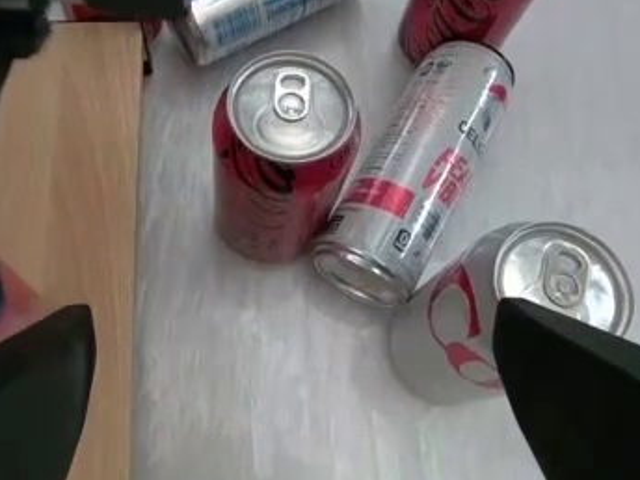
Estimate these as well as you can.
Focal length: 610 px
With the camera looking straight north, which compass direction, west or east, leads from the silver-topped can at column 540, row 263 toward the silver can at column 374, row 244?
West.
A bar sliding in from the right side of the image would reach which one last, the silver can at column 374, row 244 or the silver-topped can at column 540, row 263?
The silver can.
